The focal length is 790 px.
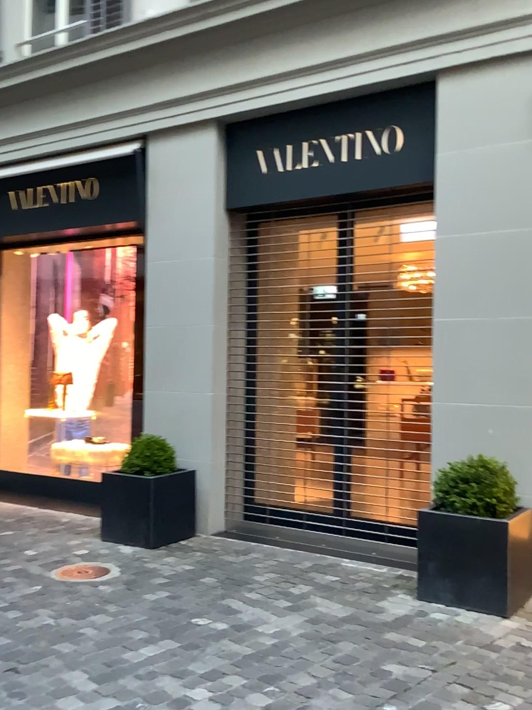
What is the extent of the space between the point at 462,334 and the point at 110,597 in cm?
260

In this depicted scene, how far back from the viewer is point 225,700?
305cm

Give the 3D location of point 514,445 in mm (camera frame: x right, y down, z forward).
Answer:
(1474, 536, 4739)

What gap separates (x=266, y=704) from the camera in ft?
9.92

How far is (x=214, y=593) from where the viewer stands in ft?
14.7

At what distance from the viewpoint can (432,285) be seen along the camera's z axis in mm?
5011

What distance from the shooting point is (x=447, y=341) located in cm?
493

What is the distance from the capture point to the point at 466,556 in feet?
14.0

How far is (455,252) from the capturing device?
16.1ft

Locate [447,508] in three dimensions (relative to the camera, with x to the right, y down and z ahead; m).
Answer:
(1.00, 0.84, 4.37)

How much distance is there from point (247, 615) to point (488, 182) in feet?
9.47

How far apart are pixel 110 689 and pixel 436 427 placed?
2.68 m

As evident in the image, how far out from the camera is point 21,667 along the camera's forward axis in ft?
11.0

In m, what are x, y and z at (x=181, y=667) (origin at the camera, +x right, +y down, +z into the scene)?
(-0.36, 1.34, 3.37)

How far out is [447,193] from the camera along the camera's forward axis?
16.2 ft
